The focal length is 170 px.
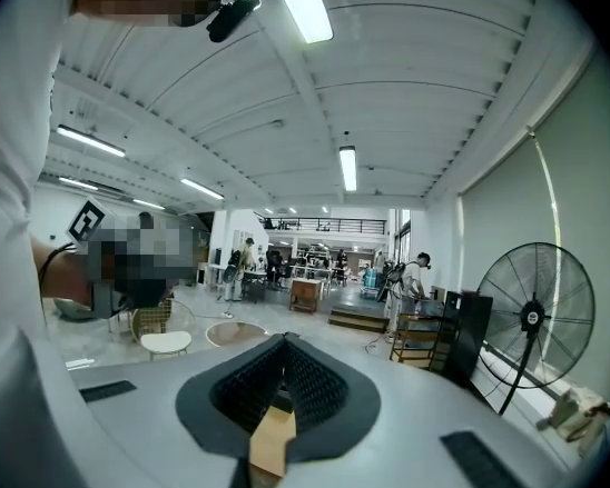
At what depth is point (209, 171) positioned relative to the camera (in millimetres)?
2998

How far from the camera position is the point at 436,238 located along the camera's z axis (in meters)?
2.91

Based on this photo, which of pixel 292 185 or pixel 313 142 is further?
pixel 292 185

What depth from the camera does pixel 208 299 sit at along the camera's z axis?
3535mm

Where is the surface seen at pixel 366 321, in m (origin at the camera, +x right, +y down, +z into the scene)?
(1.318, 1.615, 3.242)

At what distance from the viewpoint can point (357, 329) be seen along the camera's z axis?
304.2 cm

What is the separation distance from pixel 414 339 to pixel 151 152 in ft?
16.05

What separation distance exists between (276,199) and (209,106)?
3075 mm

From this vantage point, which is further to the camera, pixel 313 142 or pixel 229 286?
pixel 229 286

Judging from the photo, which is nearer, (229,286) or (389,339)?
(389,339)

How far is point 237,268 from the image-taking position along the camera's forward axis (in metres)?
3.84

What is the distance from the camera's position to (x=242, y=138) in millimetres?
2107

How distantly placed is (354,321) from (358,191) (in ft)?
9.37

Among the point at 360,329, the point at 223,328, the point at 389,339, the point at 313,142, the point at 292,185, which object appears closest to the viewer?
the point at 223,328

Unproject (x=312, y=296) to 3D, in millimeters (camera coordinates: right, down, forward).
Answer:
(178, 1203, 3745)

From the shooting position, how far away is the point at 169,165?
255.7 cm

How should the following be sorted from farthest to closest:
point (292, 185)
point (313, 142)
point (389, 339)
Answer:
point (292, 185)
point (389, 339)
point (313, 142)

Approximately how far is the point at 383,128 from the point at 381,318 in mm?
3415

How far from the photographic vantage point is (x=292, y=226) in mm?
5920

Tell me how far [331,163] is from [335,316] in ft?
9.83

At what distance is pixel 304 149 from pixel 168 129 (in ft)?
6.50

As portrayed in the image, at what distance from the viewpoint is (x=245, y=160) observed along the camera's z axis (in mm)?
2701

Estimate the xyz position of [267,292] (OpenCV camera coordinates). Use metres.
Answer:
(-1.016, 1.357, 4.409)
